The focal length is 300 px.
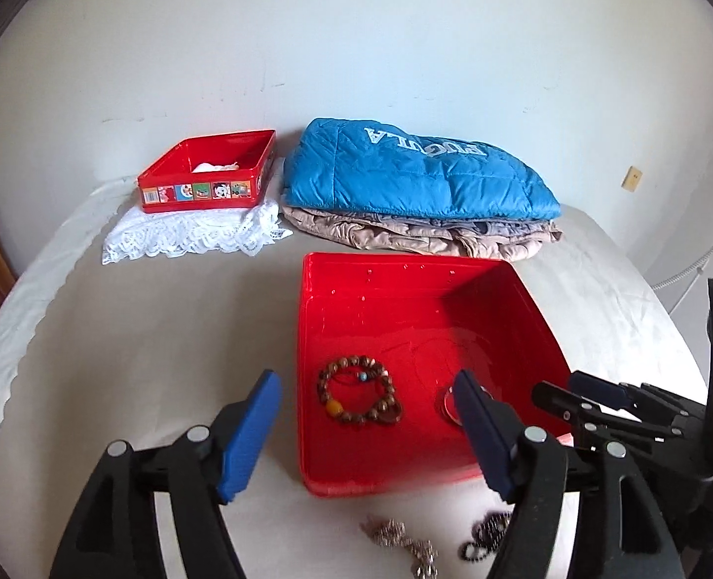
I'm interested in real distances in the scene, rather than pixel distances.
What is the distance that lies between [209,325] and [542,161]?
2.815 ft

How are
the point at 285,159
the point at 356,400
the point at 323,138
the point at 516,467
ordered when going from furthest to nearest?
the point at 285,159
the point at 323,138
the point at 356,400
the point at 516,467

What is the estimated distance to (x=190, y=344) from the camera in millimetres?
295

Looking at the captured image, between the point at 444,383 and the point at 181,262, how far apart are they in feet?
1.256

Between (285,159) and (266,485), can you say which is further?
(285,159)

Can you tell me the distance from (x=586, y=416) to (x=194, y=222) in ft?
1.654

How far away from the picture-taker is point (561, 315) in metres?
0.386

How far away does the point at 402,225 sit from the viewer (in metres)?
0.457

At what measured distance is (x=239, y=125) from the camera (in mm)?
581

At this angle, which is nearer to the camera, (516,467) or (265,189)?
(516,467)

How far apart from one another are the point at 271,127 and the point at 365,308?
1.634ft

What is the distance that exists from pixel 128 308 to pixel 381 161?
0.419 metres

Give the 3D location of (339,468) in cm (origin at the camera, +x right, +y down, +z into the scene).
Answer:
(-1.5, 15.1, 22.5)

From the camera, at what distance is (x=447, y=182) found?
43.9 centimetres

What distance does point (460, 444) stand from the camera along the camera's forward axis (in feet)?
0.813

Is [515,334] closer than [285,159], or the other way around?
[515,334]

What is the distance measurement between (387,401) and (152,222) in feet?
1.431

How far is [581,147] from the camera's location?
2.050 feet

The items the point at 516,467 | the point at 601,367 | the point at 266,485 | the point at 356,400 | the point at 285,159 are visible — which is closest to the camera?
the point at 516,467

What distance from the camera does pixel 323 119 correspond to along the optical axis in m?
0.514

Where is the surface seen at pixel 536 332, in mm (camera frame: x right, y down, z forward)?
(198, 46, 290)

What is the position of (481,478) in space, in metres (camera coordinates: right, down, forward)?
(0.113, 0.173, 0.221)

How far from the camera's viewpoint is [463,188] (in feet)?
1.416
